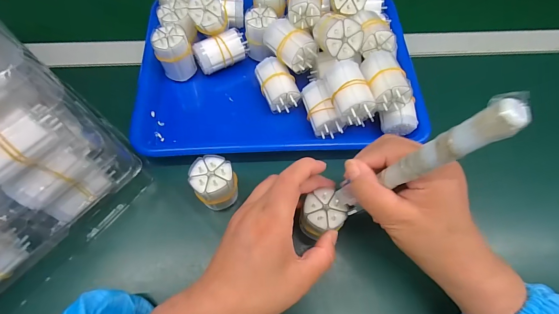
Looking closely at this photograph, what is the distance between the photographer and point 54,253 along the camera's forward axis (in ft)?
0.928

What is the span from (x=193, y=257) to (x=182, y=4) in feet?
0.951

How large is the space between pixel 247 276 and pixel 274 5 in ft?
1.040

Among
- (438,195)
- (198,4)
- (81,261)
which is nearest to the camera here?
(438,195)

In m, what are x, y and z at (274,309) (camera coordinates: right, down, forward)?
(-0.003, 0.112, 0.218)

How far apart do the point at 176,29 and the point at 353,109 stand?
21.8cm

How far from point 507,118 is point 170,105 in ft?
1.101

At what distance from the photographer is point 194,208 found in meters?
0.321

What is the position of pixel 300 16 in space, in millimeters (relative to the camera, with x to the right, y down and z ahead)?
(24, -165, 352)

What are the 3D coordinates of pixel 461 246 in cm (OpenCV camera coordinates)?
(12.8, 6.4, 21.1)

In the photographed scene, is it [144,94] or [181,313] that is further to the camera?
[144,94]

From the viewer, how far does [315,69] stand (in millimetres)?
360

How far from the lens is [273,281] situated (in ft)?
0.702

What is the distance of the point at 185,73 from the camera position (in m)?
0.369

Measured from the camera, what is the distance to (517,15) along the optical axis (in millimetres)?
663

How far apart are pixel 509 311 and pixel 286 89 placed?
276 mm

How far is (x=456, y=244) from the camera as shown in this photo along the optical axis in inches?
8.24

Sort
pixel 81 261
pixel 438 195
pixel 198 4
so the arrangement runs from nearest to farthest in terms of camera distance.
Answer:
1. pixel 438 195
2. pixel 81 261
3. pixel 198 4

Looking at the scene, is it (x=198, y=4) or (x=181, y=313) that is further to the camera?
(x=198, y=4)

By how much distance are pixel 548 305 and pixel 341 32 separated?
0.281 meters

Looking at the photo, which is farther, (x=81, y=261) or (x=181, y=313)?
(x=81, y=261)

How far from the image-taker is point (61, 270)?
0.956 feet

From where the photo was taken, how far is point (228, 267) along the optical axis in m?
0.224
